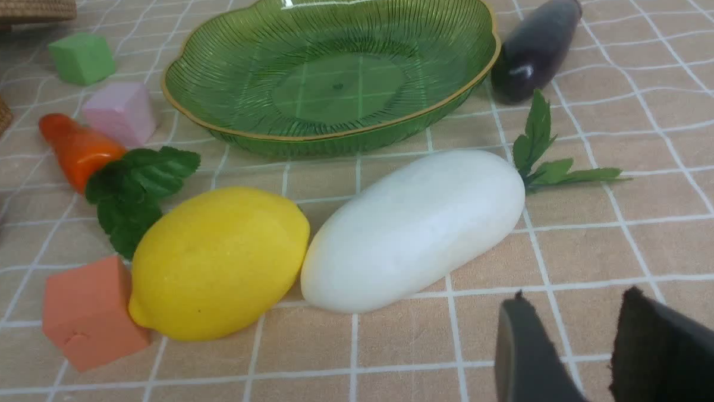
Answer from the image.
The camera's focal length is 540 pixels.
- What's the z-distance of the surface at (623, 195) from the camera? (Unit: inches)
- Estimated at 11.9 in.
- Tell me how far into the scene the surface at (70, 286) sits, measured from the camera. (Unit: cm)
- Depth: 25.7 cm.
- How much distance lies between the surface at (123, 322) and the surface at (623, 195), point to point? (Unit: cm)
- Somewhere around 27.0 cm.
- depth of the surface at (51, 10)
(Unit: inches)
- 20.6 in, roughly.
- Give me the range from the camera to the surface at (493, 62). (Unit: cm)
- Roughly 35.2 cm from the viewpoint.
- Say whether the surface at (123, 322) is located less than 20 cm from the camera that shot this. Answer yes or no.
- no
